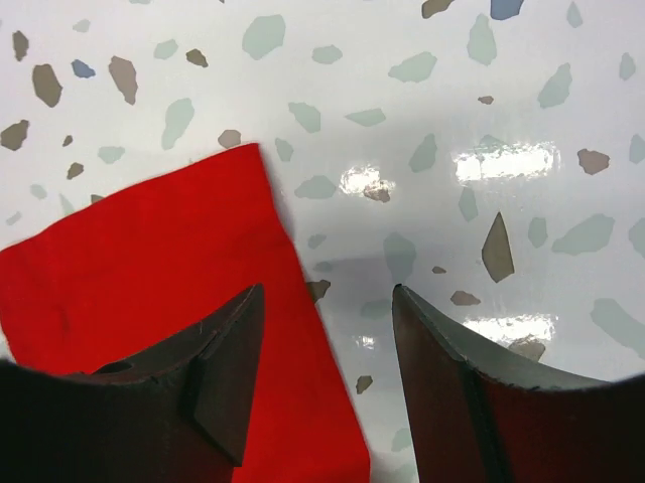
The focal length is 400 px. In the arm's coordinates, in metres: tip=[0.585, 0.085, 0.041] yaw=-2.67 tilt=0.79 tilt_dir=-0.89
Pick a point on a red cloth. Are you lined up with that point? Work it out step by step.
Red cloth: at (135, 267)
Spot straight below the gripper: (337, 284)
Offset right in the image ≈ -0.095 m
Offset up in the image ≈ 0.005 m
Image right, in the arm's axes = (cos(yaw), sin(yaw)) = (cos(-2.67), sin(-2.67)) = (-0.891, -0.454)
Image up, in the arm's axes = (-sin(yaw), cos(yaw)) = (0.454, -0.891)
Move = offset right × image right + offset up × image up = -0.095 × (-0.891, -0.454) + 0.005 × (0.454, -0.891) = (0.087, 0.039) m
Goal = tip + move = (0.585, 0.085) + (0.087, 0.039) = (0.672, 0.124) m
Distance to move = √(0.087² + 0.039²) = 0.095 m
Lined up (within 0.02 m)? 0.095 ≥ 0.02, so no
